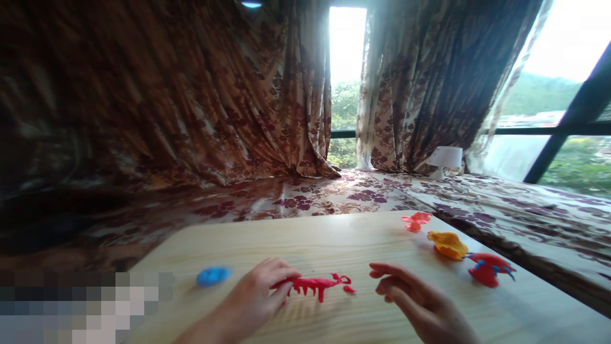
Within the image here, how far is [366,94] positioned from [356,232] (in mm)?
1484

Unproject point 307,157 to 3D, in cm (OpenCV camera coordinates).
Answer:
(-1.2, -19.5, 135.7)

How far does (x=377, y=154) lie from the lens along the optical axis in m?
1.473

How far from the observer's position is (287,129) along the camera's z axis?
1.356m

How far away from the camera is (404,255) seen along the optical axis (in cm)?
33.1

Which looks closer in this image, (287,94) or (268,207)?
(268,207)

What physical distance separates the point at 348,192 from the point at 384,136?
801mm

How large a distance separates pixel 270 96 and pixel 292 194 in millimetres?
995

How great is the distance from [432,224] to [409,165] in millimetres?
1320

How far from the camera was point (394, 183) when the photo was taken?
3.765ft

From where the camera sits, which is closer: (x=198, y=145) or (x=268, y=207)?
(x=268, y=207)

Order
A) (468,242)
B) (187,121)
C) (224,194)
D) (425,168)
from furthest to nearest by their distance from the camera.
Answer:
(425,168) → (187,121) → (224,194) → (468,242)

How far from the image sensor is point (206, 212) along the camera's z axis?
32.61 inches

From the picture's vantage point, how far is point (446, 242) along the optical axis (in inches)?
12.76

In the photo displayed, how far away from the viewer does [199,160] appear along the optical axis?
126.0 centimetres

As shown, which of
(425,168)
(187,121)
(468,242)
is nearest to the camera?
(468,242)

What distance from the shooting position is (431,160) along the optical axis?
1130mm

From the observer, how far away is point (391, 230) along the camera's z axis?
0.416 meters

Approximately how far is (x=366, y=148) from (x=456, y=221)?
1054 millimetres

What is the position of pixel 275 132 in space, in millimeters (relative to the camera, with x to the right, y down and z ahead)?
(-295, -483, 1349)

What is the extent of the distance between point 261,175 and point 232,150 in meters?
0.377

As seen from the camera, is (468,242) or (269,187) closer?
(468,242)

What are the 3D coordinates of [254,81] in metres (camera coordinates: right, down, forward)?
(-0.400, -0.904, 1.117)
